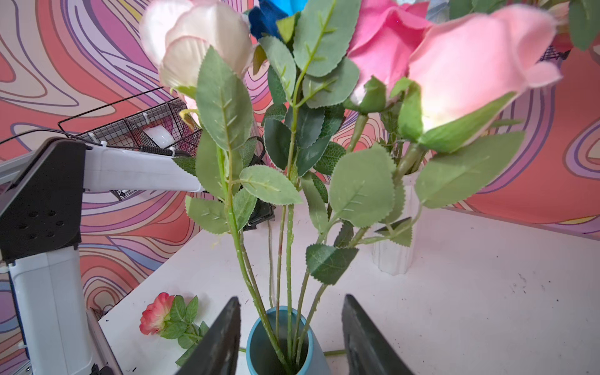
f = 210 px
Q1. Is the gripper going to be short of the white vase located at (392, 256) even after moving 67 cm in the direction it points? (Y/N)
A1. N

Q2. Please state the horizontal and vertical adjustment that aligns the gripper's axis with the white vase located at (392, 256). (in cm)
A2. right: 21.7 cm and down: 23.6 cm

